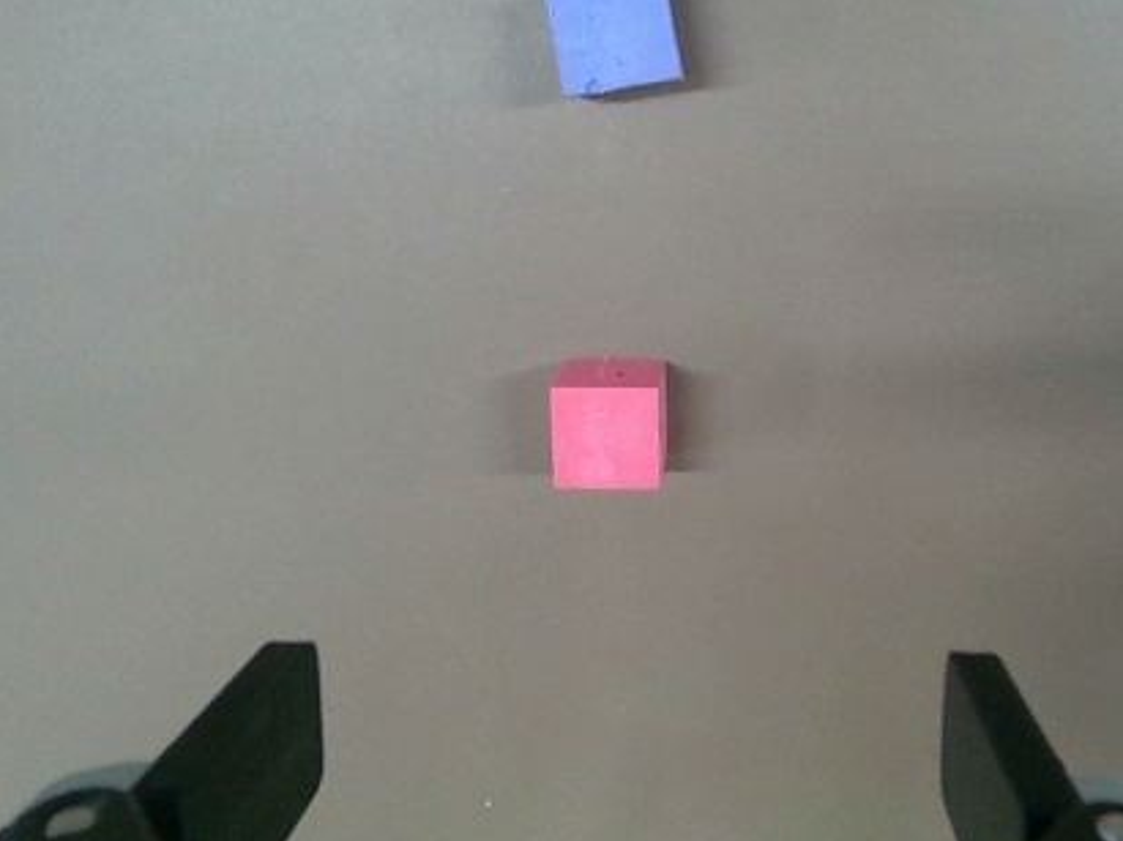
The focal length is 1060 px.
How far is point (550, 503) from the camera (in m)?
0.65
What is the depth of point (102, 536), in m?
0.66
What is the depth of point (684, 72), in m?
0.60
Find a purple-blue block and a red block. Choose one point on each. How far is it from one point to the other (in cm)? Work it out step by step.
Purple-blue block: pixel (610, 15), depth: about 53.9 cm
Red block: pixel (610, 402), depth: about 58.1 cm
Offset across the image: about 20.1 cm
Depth offset = 58.1 - 53.9 = 4.2 cm
Straight-line distance = sqrt(offset across the image^2 + depth offset^2) = sqrt(20.1^2 + 4.2^2) = 20.5 cm
